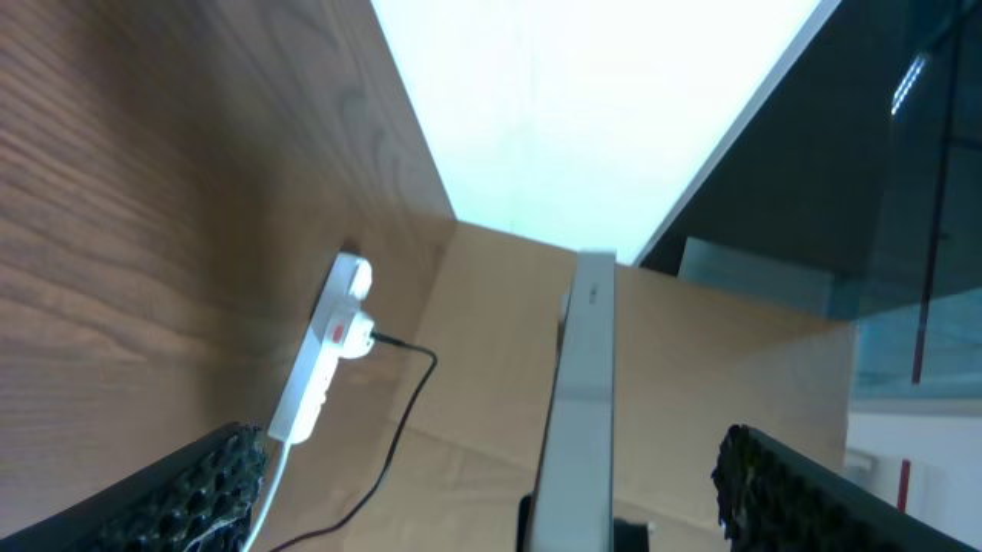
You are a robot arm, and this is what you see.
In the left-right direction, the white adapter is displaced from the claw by one hundred sixty millimetres to the left.
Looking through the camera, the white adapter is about five hundred ten millimetres away.
